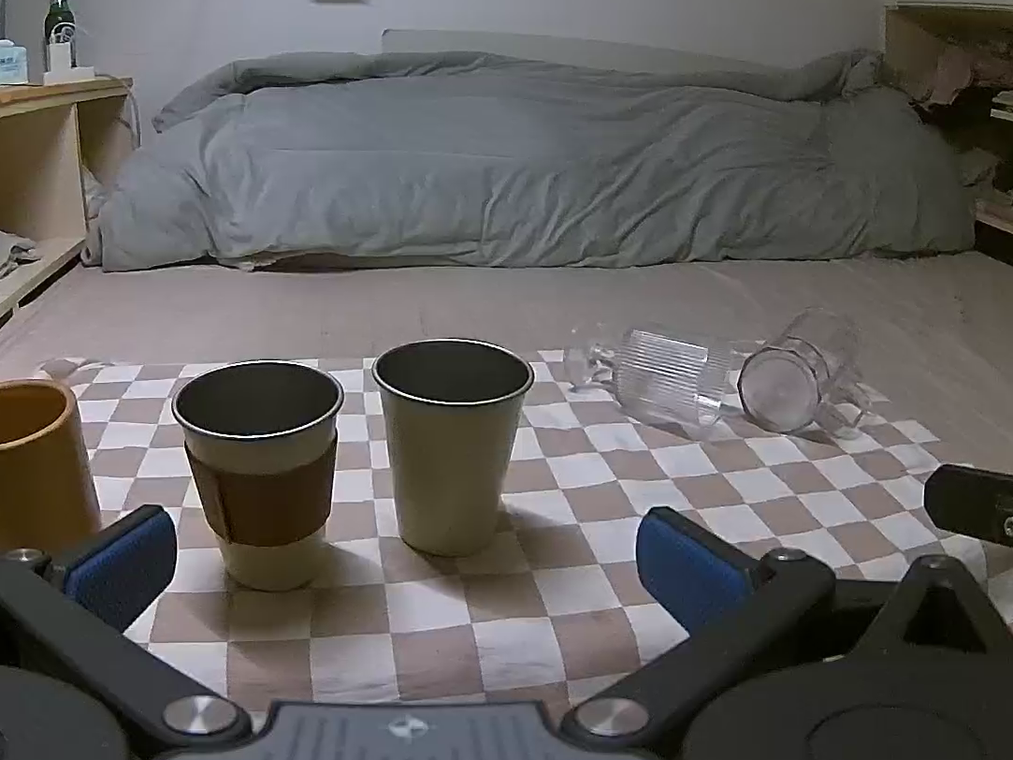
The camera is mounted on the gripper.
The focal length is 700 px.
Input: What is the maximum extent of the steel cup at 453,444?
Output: 12.1 cm.
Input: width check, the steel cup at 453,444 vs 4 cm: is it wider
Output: Yes.
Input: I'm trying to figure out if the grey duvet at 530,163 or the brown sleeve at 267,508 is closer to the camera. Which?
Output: The brown sleeve.
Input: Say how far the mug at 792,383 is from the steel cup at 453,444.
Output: 30.6 cm.
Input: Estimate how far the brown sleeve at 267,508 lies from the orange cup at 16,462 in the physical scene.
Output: 12.0 cm.
